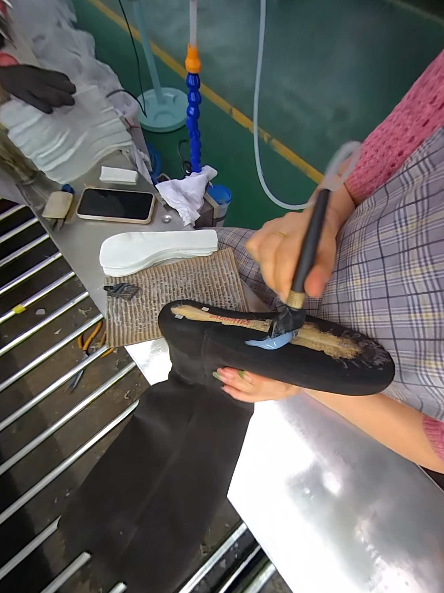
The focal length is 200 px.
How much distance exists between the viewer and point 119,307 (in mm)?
375

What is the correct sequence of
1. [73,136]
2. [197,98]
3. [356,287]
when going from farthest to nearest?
[73,136] > [197,98] > [356,287]

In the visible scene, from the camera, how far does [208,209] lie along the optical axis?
20.14 inches

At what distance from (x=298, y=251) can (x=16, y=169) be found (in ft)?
2.087

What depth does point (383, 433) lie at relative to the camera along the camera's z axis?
28.6 centimetres

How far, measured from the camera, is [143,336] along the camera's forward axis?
360 millimetres

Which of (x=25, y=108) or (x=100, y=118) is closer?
(x=25, y=108)

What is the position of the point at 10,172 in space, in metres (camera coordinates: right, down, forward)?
(-0.465, -0.273, 0.445)

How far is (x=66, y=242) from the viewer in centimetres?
42.9

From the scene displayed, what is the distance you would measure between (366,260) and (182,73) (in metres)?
2.314

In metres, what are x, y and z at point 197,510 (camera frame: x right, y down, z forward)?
(-0.037, 0.315, 0.298)

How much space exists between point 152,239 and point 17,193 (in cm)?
34.8

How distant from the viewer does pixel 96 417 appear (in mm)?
535

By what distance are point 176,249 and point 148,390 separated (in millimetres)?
251

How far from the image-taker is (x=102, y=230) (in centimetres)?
45.2

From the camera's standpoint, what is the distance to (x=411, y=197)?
0.196 meters

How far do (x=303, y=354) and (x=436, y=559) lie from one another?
0.954 meters

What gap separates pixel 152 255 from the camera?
38.7cm

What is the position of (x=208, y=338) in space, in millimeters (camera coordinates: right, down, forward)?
(-15, 47, 226)

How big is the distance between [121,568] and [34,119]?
76.7 cm

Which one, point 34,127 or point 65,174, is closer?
point 34,127

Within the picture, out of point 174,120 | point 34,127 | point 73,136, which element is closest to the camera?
point 34,127

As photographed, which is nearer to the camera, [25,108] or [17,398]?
[25,108]
